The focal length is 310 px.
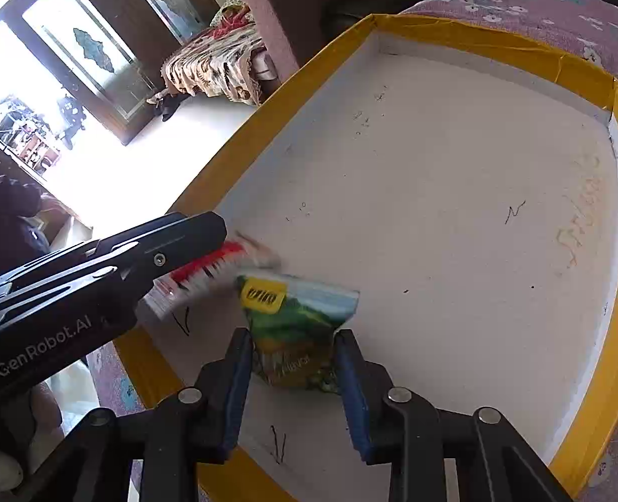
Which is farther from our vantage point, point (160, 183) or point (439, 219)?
point (160, 183)

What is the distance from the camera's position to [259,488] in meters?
0.100

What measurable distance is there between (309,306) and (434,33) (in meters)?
0.242

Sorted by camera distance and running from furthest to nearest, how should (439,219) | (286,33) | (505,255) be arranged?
(286,33) > (439,219) > (505,255)

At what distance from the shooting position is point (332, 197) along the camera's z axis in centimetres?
18.0

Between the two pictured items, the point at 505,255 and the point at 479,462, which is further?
the point at 505,255

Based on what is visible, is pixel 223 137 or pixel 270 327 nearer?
pixel 270 327

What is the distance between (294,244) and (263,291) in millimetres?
61

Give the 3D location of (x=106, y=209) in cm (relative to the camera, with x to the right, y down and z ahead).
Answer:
(-148.7, -31.7, 191.4)

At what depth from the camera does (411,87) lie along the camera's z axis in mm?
205

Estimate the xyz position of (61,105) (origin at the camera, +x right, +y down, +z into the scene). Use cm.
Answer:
(-208.9, -127.6, 178.5)

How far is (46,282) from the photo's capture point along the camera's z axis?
7.2 cm

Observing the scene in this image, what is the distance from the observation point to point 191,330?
6.64 inches

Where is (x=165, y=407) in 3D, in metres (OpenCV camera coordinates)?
(-0.038, 0.042, 0.068)

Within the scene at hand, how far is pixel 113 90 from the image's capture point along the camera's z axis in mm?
2112

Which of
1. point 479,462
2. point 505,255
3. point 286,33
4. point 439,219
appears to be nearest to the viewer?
point 479,462

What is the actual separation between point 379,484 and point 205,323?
0.414 feet

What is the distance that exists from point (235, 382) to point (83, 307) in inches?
1.90

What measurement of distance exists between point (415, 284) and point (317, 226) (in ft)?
0.210

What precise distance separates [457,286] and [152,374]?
15.8 cm

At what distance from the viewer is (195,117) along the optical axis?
2000 millimetres

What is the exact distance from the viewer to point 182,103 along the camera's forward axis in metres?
2.270

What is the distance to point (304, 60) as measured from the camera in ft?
3.792
